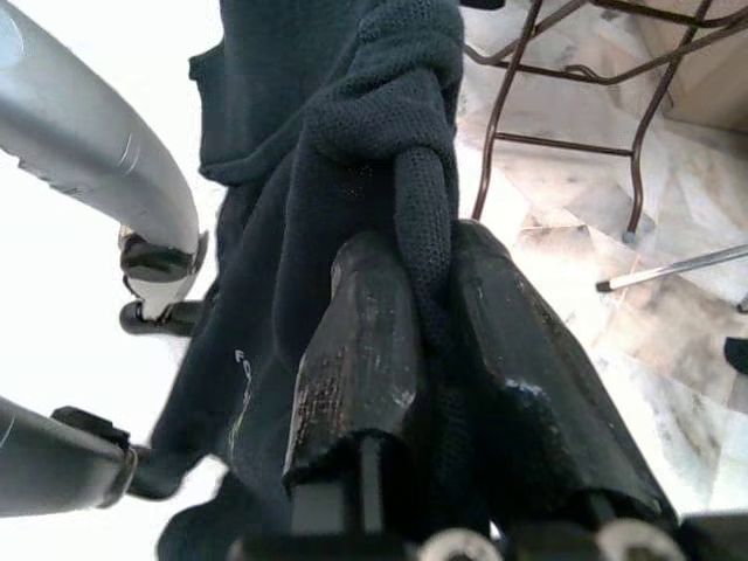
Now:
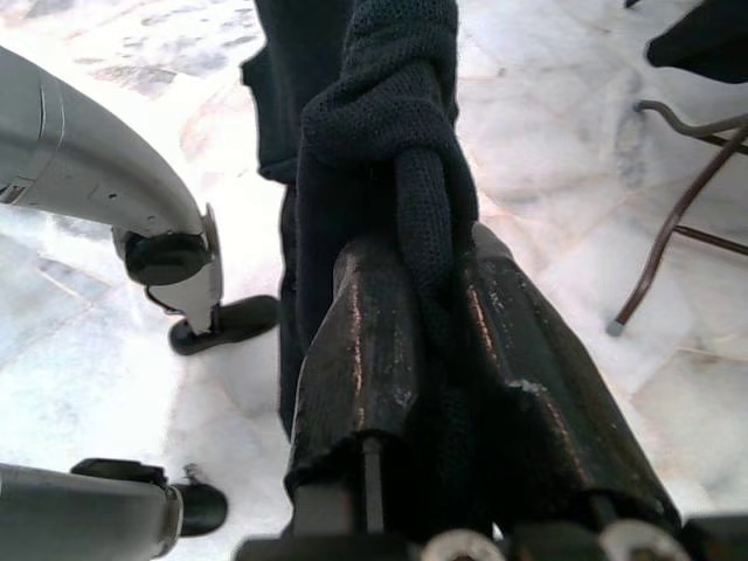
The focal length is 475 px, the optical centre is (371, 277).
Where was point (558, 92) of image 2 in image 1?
hidden
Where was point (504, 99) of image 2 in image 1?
hidden
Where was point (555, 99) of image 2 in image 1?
hidden
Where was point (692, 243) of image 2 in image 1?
[510, 146]
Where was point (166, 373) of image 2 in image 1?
[113, 345]
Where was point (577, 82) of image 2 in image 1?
hidden
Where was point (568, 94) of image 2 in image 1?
hidden
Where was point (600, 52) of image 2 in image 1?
hidden
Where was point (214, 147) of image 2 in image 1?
hidden
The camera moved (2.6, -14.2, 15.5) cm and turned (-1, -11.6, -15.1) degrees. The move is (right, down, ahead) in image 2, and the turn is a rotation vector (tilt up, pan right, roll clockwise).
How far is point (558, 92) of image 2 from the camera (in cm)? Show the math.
Match in image 1: hidden, so can't triangulate
Depth ≈ 106.3 cm
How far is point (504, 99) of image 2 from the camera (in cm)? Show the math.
Match in image 1: hidden, so can't triangulate
Depth ≈ 103.1 cm
